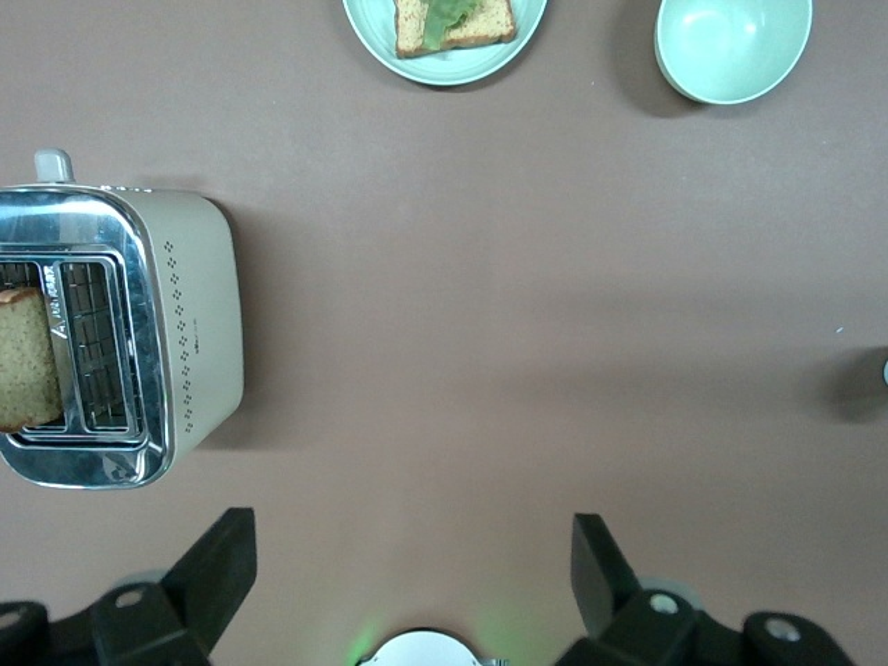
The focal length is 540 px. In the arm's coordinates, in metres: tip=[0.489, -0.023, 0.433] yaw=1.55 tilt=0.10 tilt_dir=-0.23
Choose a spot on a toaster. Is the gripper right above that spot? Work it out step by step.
Toaster: at (131, 264)
Going straight down, the gripper lands at: (447, 320)
Error right in the picture ≈ -0.240 m
Error up in the picture ≈ 0.075 m
Picture right, in the arm's axes = (cos(yaw), sin(yaw)) = (cos(1.55), sin(1.55)) = (0.021, 1.000)
Picture up, in the arm's axes = (-sin(yaw), cos(yaw)) = (-1.000, 0.021)
Move = error right * picture right + error up * picture up = -0.240 * (0.021, 1.000) + 0.075 * (-1.000, 0.021) = (-0.080, -0.238) m
Goal = tip + move = (0.489, -0.023) + (-0.080, -0.238) = (0.409, -0.261) m
Length of the move = sqrt((-0.080)^2 + (-0.238)^2) = 0.251 m
Lined up (within 0.02 m)? 0.251 >= 0.02, so no
